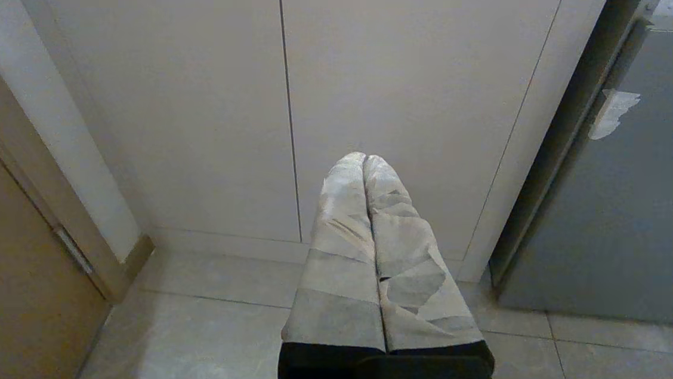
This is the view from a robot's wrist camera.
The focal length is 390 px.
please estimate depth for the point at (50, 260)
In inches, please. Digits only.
32.9

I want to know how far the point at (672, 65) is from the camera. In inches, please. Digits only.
23.4

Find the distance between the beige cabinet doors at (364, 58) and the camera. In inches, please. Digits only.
27.9

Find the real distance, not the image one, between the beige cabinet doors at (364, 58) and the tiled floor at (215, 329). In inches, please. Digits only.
30.4

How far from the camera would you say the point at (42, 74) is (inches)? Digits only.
31.0

